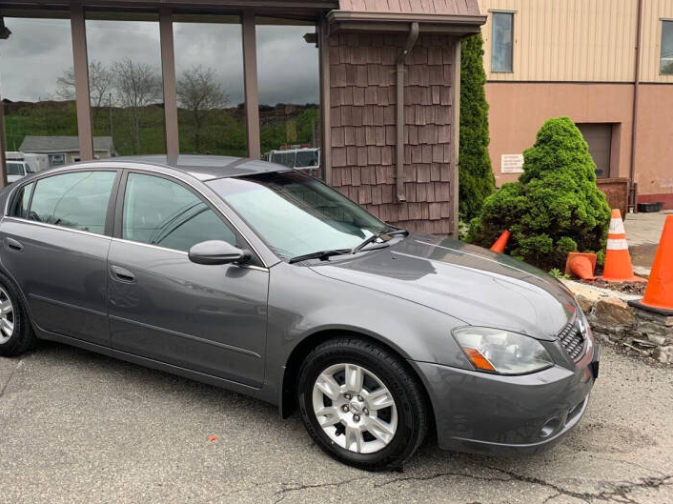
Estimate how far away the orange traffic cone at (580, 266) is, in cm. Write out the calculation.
Edges: (565, 266), (595, 266)
Actual span ≈ 28.6 cm
Span in the image = 595 - 565 = 30 px
Focal length ≈ 620 px
Depth = focal length * actual span / span in the image = 620 * 28.6 / 30 = 591.1 cm
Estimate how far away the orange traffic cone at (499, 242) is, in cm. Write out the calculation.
Edges: (509, 230), (495, 252)
Actual span ≈ 26.0 cm
Span in the image = sqrt((509 - 495)^2 + (252 - 230)^2) = 26 px
Depth = focal length * actual span / span in the image = 620 * 26.0 / 26 = 620.0 cm
